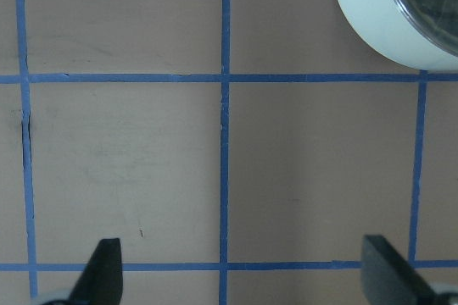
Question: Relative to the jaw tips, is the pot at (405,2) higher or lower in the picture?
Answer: higher

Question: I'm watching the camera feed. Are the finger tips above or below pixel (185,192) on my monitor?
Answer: below

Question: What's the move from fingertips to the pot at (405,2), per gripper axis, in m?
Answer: 0.156 to the right, 0.126 up, 0.185 forward

